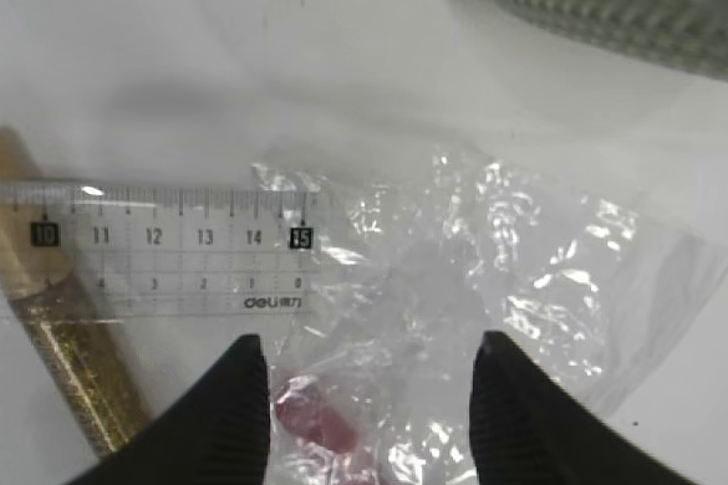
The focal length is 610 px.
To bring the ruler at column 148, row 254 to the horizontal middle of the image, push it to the right.
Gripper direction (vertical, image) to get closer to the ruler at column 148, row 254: up.
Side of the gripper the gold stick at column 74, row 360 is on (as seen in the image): left
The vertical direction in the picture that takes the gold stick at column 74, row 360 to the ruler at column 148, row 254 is up.
